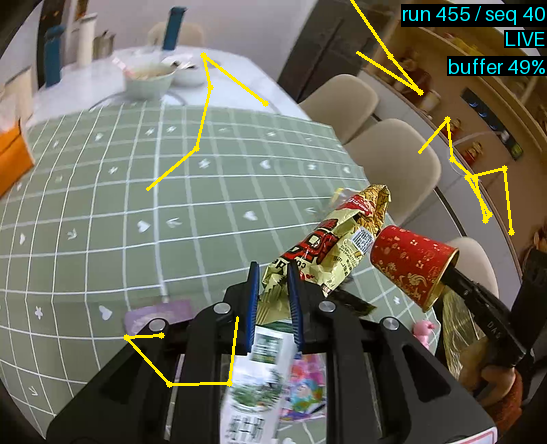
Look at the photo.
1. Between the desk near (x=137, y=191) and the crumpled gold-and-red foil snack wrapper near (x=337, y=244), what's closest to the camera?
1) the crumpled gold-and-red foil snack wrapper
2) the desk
1
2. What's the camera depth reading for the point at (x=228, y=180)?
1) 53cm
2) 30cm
2
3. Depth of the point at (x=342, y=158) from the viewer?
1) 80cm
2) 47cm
2
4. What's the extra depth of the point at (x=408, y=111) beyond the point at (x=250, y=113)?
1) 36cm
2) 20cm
1
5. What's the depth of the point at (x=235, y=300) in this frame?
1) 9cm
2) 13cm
1
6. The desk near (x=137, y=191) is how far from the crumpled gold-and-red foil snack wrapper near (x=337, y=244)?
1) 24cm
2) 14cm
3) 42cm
1
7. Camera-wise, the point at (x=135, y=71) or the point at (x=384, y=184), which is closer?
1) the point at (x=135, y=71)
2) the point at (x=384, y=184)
1
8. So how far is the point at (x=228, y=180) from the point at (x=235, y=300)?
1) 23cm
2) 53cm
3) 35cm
1
